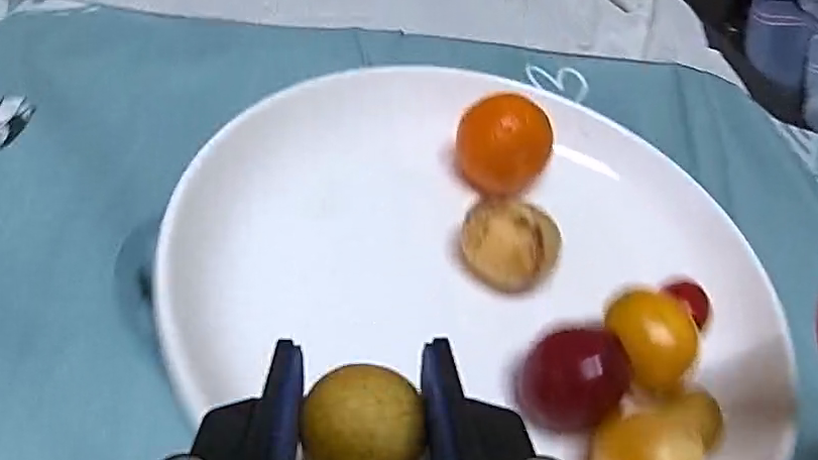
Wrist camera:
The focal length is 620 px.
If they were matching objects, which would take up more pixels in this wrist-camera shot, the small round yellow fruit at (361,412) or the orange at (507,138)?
the small round yellow fruit
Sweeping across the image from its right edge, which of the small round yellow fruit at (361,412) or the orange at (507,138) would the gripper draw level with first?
the orange
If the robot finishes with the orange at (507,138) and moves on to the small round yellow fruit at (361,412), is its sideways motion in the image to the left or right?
left
